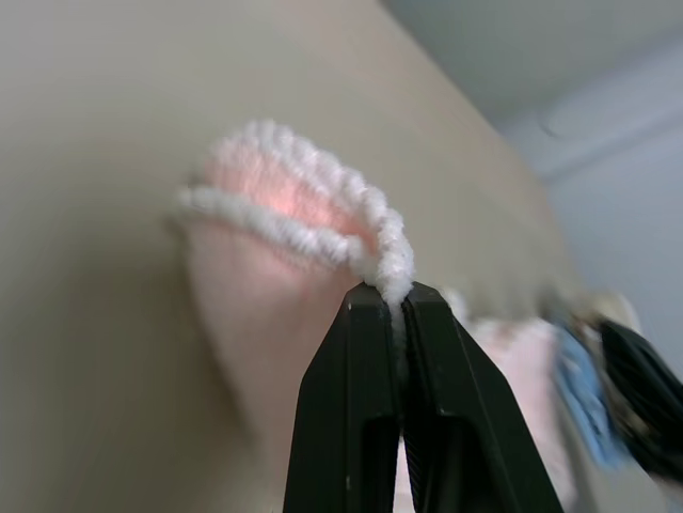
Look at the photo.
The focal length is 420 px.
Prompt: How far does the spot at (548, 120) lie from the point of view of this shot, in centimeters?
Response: 92.0

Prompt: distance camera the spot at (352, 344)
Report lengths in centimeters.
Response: 6.8

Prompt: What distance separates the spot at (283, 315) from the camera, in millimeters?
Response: 113

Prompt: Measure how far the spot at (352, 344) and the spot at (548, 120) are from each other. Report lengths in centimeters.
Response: 101.5

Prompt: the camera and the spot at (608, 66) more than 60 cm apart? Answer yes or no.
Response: yes

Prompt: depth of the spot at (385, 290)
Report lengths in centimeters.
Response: 8.2

